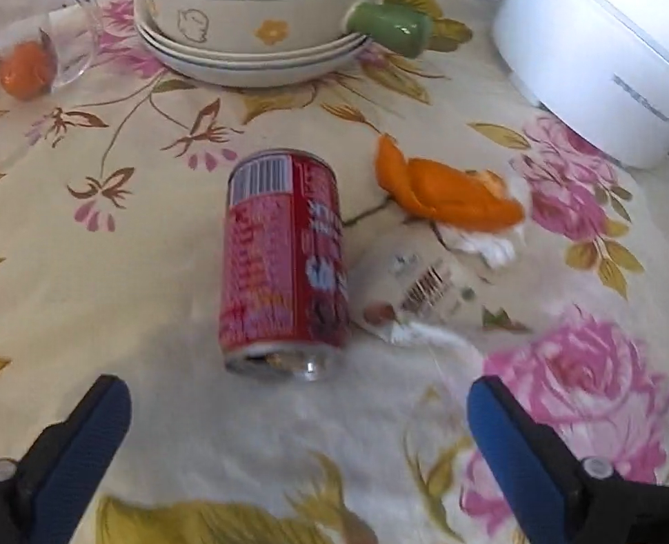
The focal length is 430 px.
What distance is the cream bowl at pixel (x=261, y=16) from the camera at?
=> 0.192 m
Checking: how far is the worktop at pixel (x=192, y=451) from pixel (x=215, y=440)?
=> 0.011 m
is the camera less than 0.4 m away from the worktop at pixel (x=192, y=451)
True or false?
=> true
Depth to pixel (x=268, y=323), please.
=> 0.142 m
